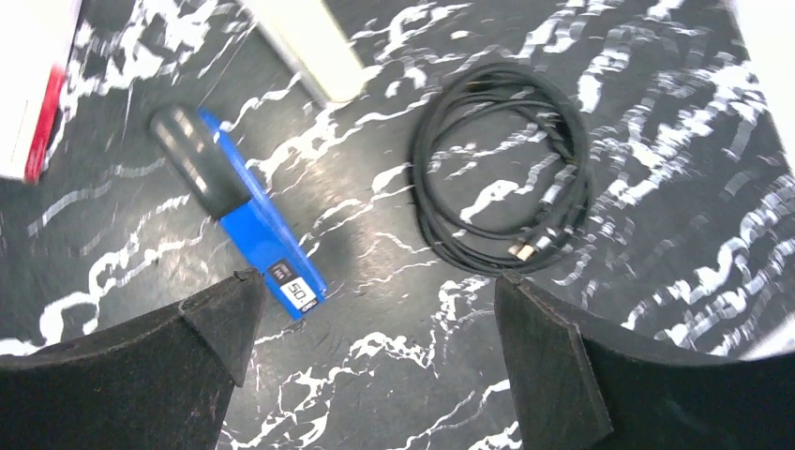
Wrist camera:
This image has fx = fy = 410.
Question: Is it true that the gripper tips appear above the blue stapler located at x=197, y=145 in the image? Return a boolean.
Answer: false

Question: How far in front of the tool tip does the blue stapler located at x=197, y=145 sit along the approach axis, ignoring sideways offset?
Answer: roughly 10 cm

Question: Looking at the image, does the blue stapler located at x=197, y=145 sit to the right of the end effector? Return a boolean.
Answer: false

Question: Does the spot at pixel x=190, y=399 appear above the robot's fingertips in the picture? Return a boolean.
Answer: false

